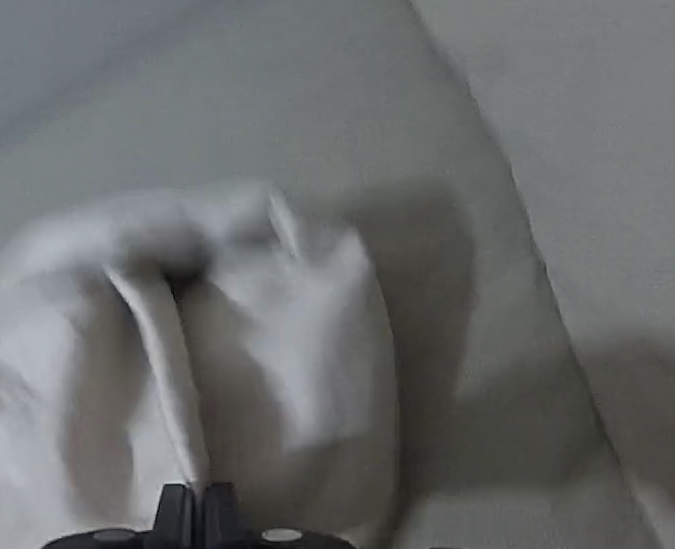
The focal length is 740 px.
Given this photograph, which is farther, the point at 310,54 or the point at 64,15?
the point at 64,15

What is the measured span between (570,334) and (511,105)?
110 mm

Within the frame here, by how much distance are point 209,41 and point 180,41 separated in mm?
32

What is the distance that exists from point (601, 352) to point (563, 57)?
124 millimetres

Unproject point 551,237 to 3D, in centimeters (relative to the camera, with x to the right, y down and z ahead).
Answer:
(6.2, -1.1, 21.1)

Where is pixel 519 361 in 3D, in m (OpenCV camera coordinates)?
(0.047, 0.022, 0.189)

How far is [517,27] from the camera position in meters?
0.287

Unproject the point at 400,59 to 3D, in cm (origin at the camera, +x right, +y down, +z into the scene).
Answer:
(3.0, -9.5, 32.1)

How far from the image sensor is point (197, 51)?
1.362ft

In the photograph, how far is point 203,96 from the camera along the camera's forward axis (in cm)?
37.2

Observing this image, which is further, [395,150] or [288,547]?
[395,150]

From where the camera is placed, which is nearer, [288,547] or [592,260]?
[288,547]

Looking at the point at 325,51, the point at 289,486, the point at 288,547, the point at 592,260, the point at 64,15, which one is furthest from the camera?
the point at 64,15

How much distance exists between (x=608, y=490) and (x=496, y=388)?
0.040 metres

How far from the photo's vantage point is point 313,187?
28.1 centimetres

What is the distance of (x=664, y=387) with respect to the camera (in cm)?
16.7

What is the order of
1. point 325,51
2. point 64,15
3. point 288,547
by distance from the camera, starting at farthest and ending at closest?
1. point 64,15
2. point 325,51
3. point 288,547

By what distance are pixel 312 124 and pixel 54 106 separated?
23.9 centimetres

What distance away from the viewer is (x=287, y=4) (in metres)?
0.408

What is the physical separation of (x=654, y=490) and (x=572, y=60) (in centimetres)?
15.6

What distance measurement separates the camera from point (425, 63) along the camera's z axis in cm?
31.2

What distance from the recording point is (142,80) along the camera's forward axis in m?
0.425

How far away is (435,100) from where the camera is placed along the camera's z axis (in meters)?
0.290
